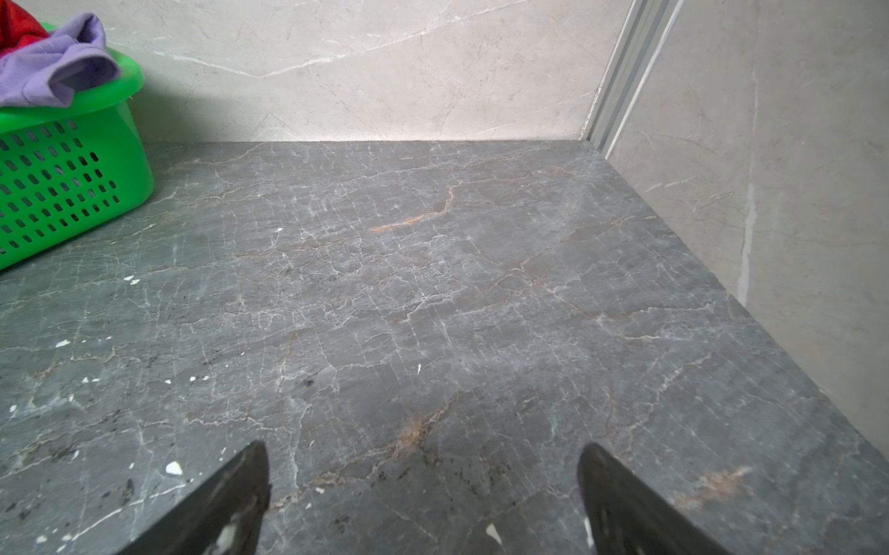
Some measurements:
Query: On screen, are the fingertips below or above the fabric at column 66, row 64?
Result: below
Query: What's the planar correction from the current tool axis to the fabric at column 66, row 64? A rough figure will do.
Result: left 22 centimeters and up 11 centimeters
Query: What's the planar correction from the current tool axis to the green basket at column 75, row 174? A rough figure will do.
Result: left 27 centimeters and up 5 centimeters
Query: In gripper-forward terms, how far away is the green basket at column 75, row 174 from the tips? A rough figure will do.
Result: 19 centimeters
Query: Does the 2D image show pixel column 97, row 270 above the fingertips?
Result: yes
